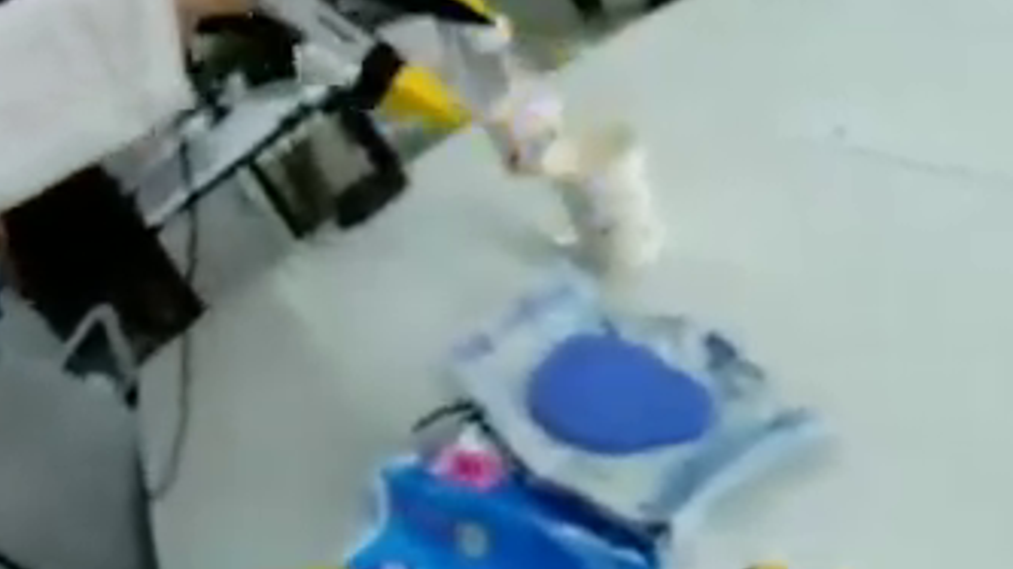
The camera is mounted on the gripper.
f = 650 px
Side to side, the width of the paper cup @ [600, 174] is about 5.5 cm.
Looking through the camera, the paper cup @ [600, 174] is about 38.6 cm away.
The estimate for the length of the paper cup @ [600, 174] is 9.7 cm.
